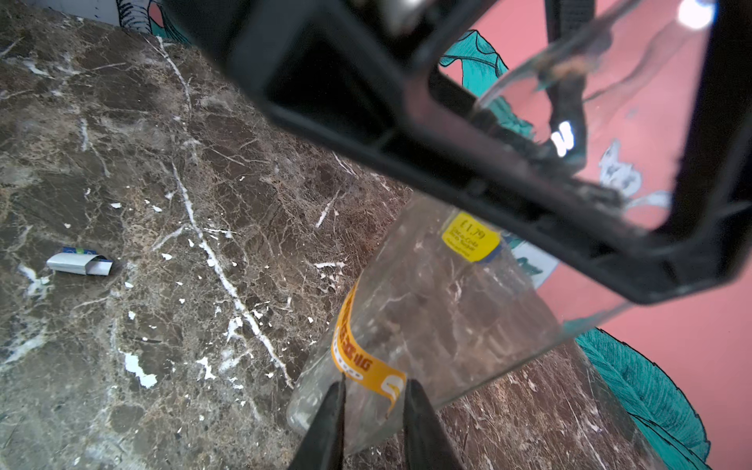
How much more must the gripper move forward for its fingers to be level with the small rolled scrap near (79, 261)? ~10.8 centimeters
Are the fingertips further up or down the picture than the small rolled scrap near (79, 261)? Down
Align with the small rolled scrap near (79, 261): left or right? Left
